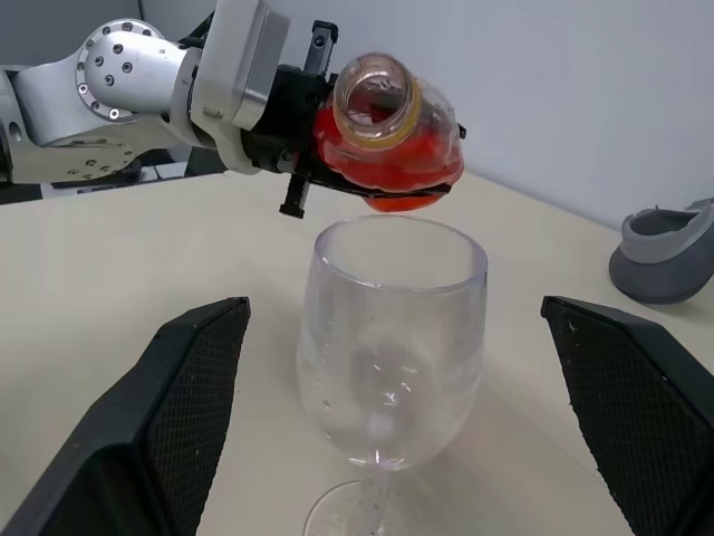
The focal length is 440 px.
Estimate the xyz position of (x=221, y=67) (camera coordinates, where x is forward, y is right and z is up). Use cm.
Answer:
(17.4, -5.2, 8.1)

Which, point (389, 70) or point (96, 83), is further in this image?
point (96, 83)

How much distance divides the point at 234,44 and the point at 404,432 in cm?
15.8

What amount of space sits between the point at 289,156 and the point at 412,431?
0.462 feet

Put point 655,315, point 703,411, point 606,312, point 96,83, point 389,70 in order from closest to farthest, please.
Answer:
point 703,411, point 606,312, point 389,70, point 96,83, point 655,315

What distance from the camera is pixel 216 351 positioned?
0.081 m

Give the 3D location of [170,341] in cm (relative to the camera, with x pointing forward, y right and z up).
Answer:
(7.4, -3.0, -1.2)

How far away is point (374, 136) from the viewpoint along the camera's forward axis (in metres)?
0.174

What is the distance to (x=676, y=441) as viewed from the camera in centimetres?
6.2

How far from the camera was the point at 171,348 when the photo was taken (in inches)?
2.80

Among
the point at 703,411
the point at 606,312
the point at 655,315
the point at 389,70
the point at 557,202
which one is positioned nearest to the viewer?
the point at 703,411

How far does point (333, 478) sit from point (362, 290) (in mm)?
180

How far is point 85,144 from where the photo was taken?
0.246 metres

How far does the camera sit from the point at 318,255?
0.145m

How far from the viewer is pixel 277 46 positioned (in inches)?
7.02

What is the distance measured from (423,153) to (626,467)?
14.2cm

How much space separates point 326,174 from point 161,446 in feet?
0.591

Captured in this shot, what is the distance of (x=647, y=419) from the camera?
0.223 feet

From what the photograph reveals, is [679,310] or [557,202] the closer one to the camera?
[679,310]

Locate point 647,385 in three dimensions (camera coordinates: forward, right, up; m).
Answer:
(0.068, 0.047, -0.018)

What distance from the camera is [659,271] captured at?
42.5cm

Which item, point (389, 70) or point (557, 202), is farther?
point (557, 202)
